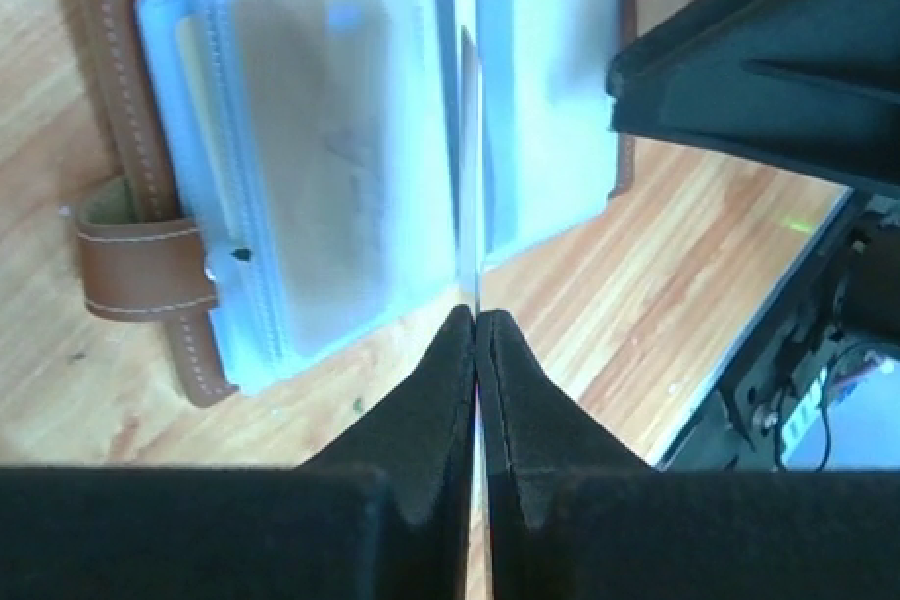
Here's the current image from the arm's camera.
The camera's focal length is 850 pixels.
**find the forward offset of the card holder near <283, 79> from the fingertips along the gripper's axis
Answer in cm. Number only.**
5.0

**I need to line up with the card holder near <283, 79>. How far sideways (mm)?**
42 to the left

